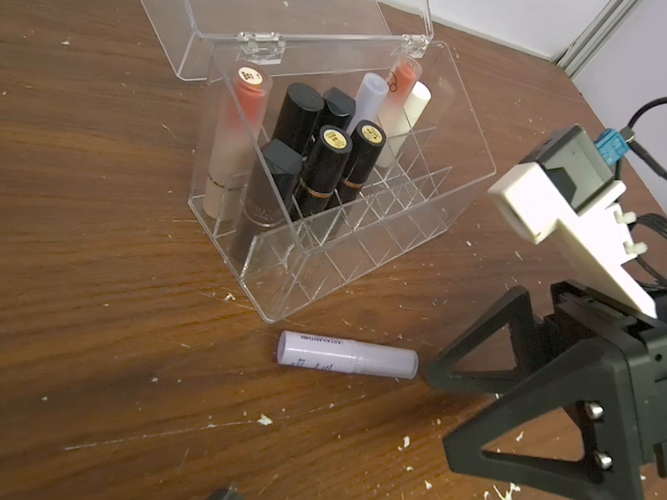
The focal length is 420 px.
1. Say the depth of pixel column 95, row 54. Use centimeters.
I'd estimate 31.8 centimeters.
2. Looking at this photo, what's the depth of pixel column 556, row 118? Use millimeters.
About 586 millimeters from the camera.
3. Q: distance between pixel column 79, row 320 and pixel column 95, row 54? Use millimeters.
About 184 millimeters, straight-line.
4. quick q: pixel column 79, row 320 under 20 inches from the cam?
yes
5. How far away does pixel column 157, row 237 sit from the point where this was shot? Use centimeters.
The depth is 25.9 centimeters.
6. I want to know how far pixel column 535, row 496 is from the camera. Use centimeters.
It's roughly 24.7 centimeters from the lens.
